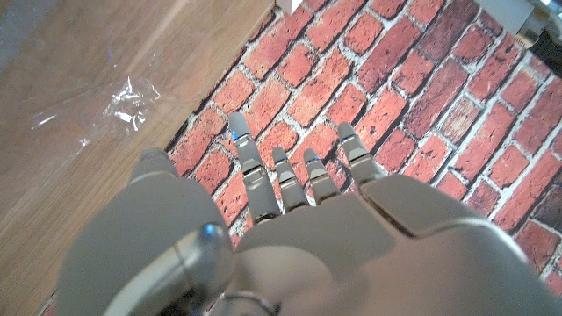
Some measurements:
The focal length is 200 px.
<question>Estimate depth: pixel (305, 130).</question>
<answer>Approx. 0.427 m.</answer>
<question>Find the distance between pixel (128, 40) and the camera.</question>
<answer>Approx. 0.234 m.</answer>
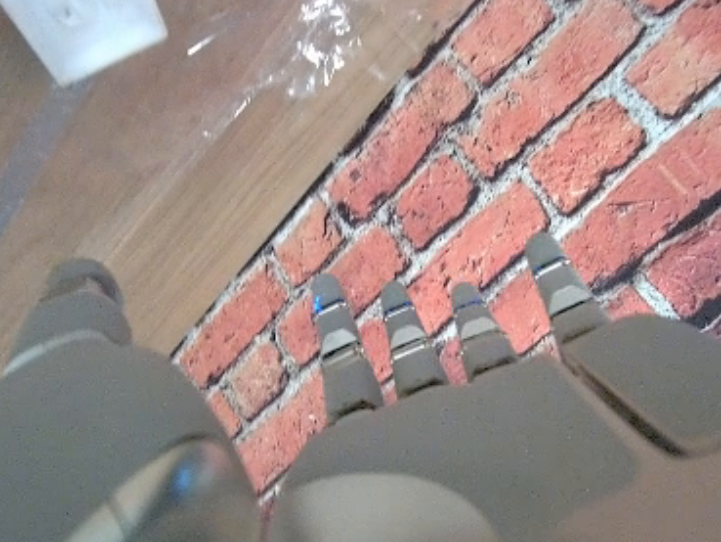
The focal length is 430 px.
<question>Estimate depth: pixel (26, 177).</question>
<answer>Approx. 0.293 m.</answer>
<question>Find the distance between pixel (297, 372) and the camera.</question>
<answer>Approx. 0.511 m.</answer>
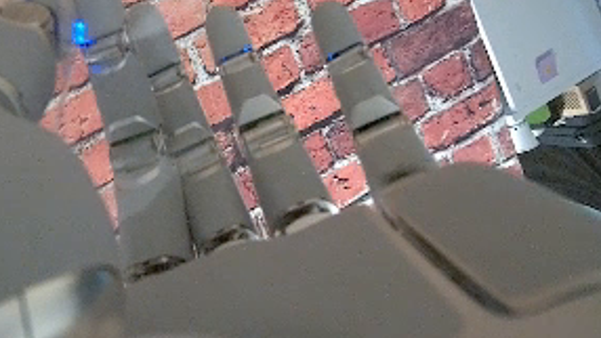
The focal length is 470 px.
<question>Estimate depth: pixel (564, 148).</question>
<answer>Approx. 2.008 m.</answer>
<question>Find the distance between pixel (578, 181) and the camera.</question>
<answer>Approx. 2.116 m.</answer>
